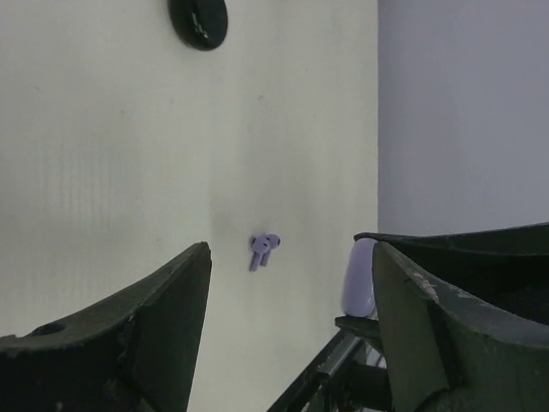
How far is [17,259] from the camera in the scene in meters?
0.178

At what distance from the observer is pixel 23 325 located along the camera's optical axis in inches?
7.16

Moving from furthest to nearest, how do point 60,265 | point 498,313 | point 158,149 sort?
point 158,149 > point 60,265 > point 498,313

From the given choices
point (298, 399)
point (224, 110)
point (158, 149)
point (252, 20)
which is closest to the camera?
point (158, 149)

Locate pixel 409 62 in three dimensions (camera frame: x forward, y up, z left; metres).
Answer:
(0.838, 0.315, -0.295)

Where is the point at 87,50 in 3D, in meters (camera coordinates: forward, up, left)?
(0.205, 0.080, 0.096)

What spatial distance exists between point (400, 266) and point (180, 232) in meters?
0.190

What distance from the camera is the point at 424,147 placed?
2.737ft

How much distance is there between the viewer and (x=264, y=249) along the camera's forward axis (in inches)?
14.15

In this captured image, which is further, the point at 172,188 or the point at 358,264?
the point at 172,188

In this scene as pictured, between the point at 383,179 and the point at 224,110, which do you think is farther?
the point at 383,179

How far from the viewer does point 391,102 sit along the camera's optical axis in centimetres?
86.1

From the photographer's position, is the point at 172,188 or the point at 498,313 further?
the point at 172,188

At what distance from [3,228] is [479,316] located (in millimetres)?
183

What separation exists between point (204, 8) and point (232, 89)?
0.246ft

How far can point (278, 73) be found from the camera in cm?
39.7

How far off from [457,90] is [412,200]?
0.250m

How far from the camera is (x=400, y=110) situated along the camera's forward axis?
85.4 cm

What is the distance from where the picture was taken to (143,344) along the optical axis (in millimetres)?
81

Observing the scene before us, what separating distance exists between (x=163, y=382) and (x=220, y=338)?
0.774ft

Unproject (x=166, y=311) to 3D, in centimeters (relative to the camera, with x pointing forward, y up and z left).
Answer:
(9.5, -2.5, 2.6)

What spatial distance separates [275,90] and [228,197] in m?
0.134

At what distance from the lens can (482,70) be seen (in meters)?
0.770
